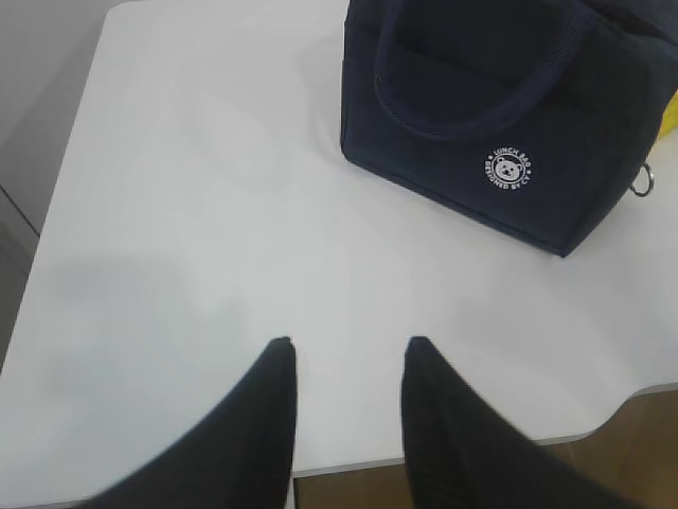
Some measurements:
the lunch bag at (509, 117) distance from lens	34.9cm
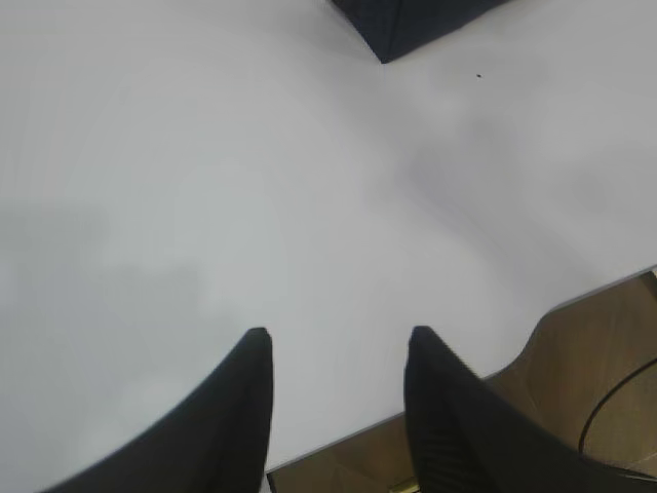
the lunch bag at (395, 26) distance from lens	45.6cm
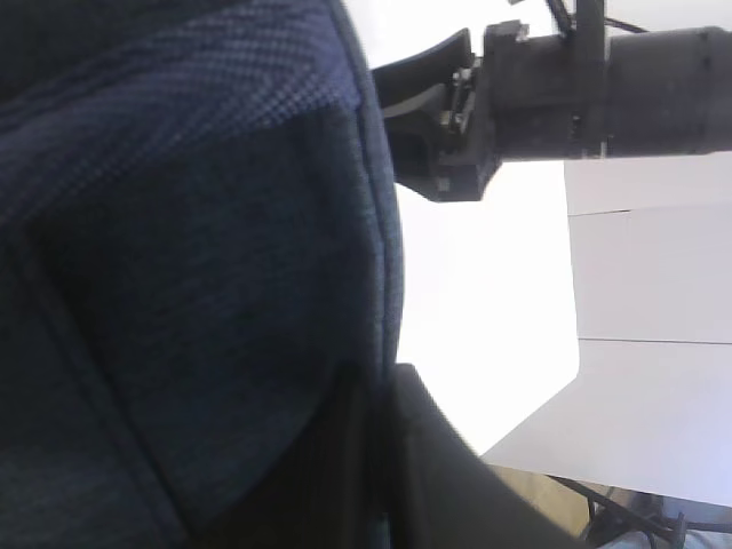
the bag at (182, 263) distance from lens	9.6cm
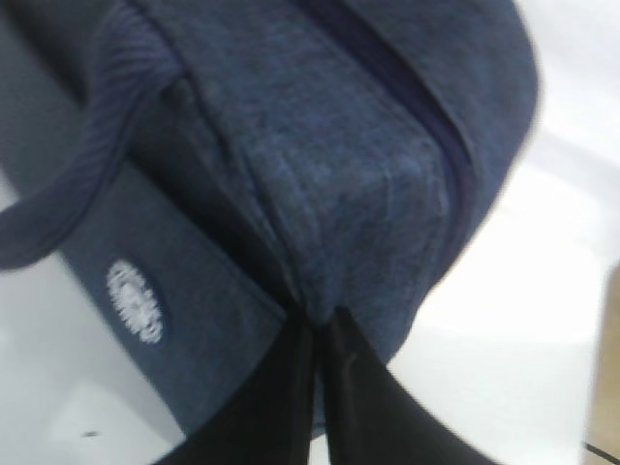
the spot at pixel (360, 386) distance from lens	8.1cm
